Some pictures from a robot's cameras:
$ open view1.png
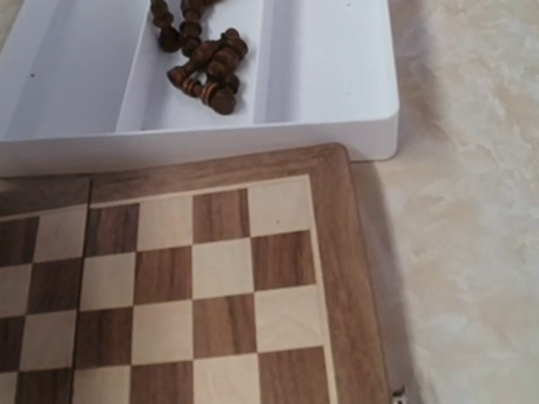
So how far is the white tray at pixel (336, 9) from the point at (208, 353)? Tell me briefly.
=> About 0.266m apart.
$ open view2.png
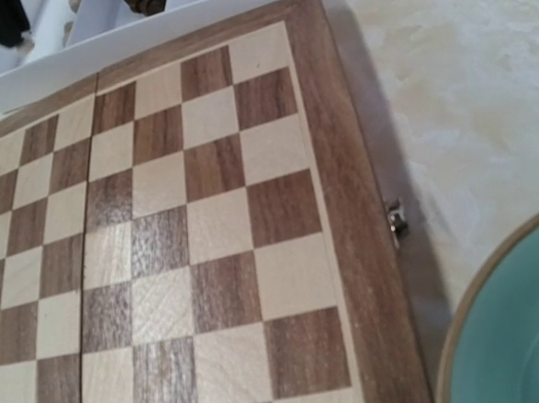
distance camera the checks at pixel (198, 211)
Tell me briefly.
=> Roughly 0.211m.
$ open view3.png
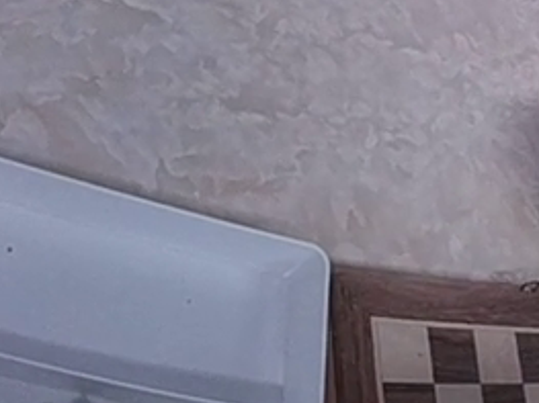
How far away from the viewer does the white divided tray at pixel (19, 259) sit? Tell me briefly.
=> Roughly 0.310m.
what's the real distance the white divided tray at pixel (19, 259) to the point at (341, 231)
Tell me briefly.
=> Around 0.173m.
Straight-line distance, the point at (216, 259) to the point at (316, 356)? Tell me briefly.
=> I get 0.069m.
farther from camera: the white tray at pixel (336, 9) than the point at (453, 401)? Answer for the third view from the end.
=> yes
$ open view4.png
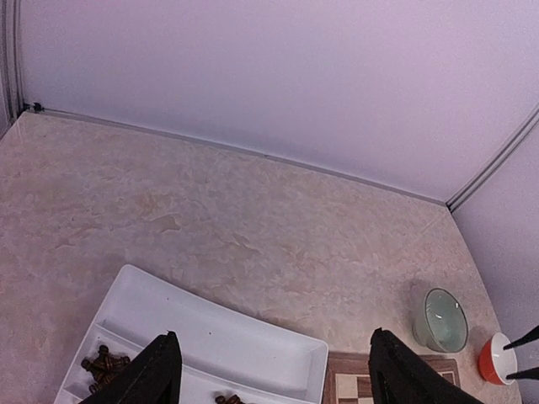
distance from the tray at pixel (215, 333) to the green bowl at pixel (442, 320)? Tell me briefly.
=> Somewhere around 0.395m.
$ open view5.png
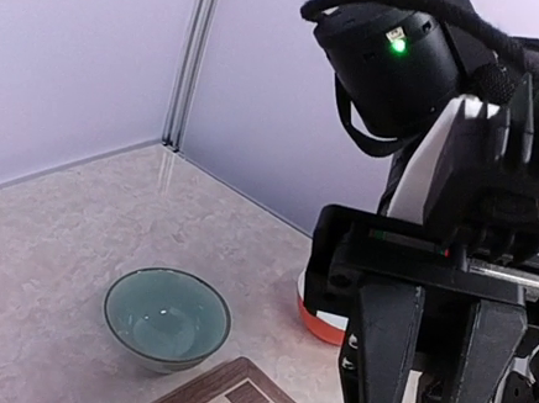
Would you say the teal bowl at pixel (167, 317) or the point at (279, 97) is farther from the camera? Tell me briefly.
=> the point at (279, 97)
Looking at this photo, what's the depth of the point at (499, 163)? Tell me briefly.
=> Maybe 0.074m.
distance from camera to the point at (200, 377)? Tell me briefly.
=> About 0.380m from the camera.
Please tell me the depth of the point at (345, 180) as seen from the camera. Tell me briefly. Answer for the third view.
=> Close to 0.413m.
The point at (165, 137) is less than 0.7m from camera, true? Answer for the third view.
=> yes
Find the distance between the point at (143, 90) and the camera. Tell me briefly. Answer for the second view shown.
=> Close to 0.259m.
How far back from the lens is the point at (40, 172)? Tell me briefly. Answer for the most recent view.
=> The depth is 0.652m.
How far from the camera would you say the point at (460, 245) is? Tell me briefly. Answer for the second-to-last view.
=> Around 0.702m.
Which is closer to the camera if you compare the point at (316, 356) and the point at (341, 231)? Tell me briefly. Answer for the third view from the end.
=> Closer: the point at (316, 356)
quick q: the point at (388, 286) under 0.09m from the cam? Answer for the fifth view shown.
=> no
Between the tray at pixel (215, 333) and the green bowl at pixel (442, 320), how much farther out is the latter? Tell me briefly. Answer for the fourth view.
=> by 0.113m
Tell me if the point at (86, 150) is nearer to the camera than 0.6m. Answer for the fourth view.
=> yes
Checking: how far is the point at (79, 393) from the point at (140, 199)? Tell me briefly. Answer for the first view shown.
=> It comes to 0.109m.
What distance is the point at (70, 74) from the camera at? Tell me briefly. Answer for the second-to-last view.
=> The point at (70, 74) sits about 0.430m away.
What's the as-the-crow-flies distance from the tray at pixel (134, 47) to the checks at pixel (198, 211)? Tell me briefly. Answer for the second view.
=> I get 0.140m.
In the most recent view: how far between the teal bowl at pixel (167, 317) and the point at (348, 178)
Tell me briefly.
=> It's about 0.402m.
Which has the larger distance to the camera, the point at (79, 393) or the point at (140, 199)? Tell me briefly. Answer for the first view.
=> The more distant is the point at (140, 199).
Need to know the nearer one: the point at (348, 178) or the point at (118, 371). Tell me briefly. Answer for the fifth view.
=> That's the point at (118, 371).
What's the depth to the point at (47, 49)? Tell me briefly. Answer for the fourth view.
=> It's roughly 0.379m from the lens.
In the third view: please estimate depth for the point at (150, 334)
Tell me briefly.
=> Around 0.321m.
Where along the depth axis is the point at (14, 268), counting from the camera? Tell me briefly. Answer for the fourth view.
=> 0.266m from the camera.
